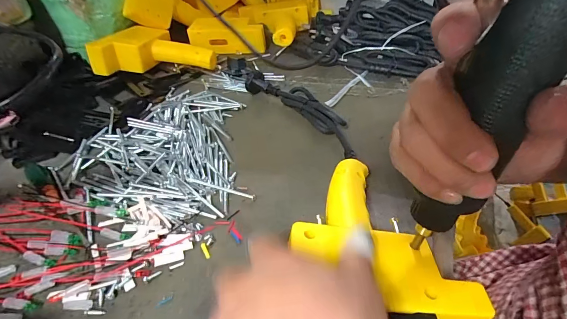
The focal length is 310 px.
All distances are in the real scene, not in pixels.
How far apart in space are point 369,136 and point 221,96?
0.219 m

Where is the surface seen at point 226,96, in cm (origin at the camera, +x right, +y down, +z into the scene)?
(-7.9, -8.9, 45.7)

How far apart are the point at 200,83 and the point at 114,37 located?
0.138m

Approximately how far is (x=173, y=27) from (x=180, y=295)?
1.636 ft

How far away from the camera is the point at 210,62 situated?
50.3 centimetres

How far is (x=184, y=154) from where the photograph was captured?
358 mm

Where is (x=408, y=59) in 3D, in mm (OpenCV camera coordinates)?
(197, -156, 473)

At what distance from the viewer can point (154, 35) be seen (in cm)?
55.5

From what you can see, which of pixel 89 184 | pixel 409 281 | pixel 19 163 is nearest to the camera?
pixel 409 281

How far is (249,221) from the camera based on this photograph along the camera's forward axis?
29.4cm

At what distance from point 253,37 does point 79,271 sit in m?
0.417

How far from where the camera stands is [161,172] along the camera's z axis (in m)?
0.343

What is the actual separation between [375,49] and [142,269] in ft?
1.419

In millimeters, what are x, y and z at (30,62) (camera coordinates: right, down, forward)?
(-357, -138, 492)

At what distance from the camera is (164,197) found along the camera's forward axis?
0.323 m

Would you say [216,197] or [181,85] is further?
[181,85]

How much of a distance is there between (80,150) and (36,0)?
0.891 feet

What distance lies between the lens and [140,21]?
21.43 inches

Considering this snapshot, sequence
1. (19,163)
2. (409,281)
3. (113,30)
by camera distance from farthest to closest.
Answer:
(113,30)
(19,163)
(409,281)

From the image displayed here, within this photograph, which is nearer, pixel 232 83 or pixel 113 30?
pixel 232 83

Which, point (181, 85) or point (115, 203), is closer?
point (115, 203)

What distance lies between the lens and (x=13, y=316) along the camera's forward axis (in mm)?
254

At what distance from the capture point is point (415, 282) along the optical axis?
0.611 ft
